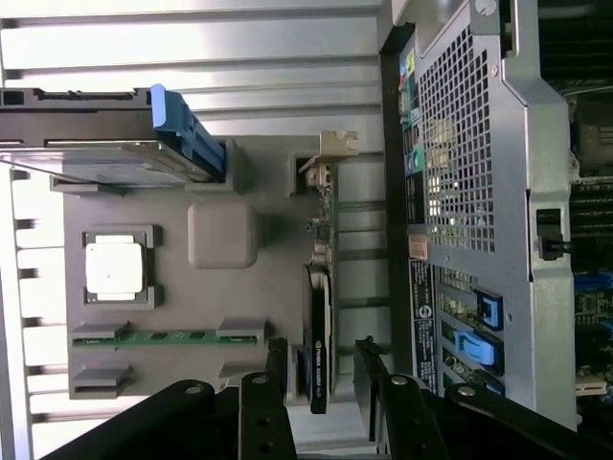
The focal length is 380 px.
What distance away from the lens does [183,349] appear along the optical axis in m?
0.304

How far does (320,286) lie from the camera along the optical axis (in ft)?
0.755

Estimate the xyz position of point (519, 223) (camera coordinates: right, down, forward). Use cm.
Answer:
(8.5, -0.4, 14.9)

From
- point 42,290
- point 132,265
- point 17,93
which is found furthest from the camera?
point 42,290

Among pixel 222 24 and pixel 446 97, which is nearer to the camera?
pixel 446 97

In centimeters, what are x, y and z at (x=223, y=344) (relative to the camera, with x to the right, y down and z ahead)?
(-6.1, 8.1, 27.8)

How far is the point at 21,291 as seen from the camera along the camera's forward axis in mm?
306

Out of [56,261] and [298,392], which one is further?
[56,261]

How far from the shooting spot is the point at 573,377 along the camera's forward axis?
14.5cm

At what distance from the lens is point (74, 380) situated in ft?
0.922

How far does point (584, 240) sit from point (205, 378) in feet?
1.061

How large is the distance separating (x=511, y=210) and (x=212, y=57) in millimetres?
257

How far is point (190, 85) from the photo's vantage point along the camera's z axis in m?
0.304

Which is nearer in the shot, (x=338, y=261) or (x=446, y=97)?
(x=446, y=97)

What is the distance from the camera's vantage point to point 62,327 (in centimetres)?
30.7

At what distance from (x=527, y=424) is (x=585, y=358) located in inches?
11.19

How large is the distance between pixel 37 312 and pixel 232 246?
24.4cm

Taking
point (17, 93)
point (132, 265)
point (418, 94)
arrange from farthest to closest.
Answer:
1. point (132, 265)
2. point (418, 94)
3. point (17, 93)

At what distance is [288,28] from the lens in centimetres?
30.4

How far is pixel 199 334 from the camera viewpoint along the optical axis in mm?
293

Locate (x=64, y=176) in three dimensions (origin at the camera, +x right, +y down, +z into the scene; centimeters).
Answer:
(-15.3, -3.7, 23.7)

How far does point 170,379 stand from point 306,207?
0.178 meters

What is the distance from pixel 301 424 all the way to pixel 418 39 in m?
0.307
